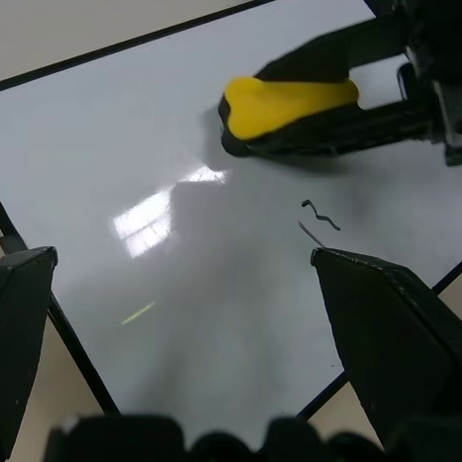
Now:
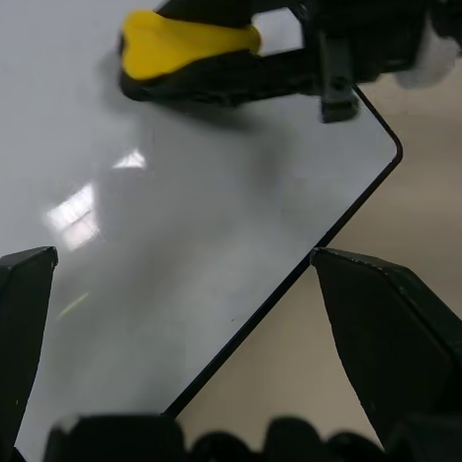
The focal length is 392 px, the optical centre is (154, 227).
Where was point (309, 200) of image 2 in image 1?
[410, 256]
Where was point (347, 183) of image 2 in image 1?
[452, 242]
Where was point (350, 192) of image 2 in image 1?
[454, 251]
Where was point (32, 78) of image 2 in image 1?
[162, 124]
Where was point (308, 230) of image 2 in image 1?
hidden
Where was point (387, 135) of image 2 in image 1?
out of view
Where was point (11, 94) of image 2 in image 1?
[144, 138]
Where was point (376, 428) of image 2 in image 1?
on the gripper
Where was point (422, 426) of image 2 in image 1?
on the gripper
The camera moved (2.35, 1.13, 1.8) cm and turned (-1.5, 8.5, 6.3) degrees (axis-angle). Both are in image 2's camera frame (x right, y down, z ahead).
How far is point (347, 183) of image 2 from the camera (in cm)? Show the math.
In image 1: (452, 242)
Lens distortion: too large to triangulate
Estimated depth ~ 22.5 cm
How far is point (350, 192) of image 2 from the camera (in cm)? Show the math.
In image 1: (454, 251)
Lens distortion: too large to triangulate
Estimated depth ~ 22.3 cm
